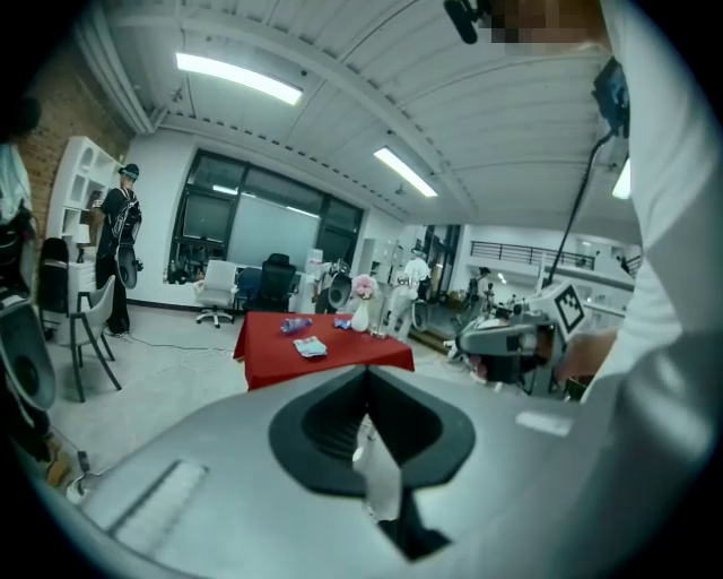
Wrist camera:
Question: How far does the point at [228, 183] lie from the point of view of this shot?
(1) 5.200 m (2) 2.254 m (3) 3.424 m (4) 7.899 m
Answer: 2

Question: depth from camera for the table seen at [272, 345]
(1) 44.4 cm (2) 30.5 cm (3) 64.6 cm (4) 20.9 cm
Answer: 3

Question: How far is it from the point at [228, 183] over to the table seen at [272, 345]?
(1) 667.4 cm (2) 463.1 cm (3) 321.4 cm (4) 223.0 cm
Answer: 3

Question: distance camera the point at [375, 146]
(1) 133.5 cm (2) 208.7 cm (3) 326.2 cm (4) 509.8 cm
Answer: 2

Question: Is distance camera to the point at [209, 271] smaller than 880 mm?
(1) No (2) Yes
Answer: 1

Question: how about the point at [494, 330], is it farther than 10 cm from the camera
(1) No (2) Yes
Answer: 2

